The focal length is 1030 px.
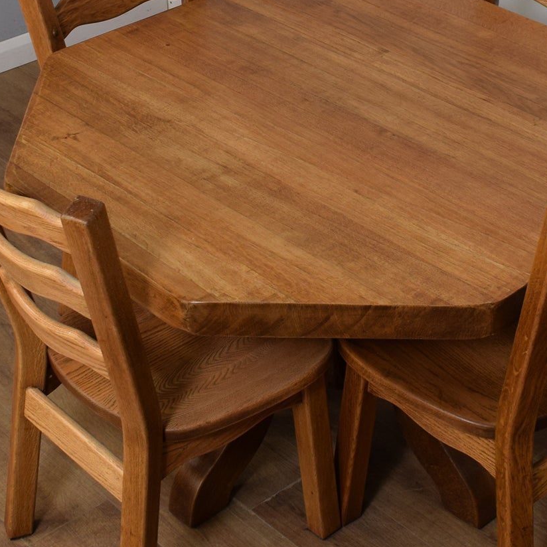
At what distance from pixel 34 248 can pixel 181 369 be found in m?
1.07

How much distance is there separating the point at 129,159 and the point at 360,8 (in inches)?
27.6

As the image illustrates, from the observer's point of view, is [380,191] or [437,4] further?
[437,4]

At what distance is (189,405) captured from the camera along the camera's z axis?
5.17 ft

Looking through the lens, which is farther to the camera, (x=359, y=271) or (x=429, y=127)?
(x=429, y=127)

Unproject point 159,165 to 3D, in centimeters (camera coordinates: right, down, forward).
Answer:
(-18, -17, 163)

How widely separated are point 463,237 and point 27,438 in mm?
859

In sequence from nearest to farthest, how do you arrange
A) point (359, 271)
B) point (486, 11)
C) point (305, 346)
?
point (359, 271) → point (305, 346) → point (486, 11)

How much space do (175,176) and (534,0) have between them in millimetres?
1092

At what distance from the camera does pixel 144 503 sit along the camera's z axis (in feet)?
5.19

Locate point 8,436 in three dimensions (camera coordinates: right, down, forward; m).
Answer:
(-0.54, 0.33, 2.15)

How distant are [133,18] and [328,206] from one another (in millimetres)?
2314

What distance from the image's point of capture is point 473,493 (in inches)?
74.0

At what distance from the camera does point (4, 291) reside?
1.63 m

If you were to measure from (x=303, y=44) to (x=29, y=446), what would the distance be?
894mm

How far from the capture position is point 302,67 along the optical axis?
1.89 meters

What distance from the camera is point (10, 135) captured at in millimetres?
3008

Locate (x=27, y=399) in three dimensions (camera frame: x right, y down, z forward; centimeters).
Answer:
(-41, 21, 175)

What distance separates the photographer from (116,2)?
7.10 feet

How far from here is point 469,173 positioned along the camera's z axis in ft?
5.29

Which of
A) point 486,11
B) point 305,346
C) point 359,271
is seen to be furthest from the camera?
point 486,11

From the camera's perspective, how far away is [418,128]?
1725 millimetres

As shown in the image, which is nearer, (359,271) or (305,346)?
(359,271)
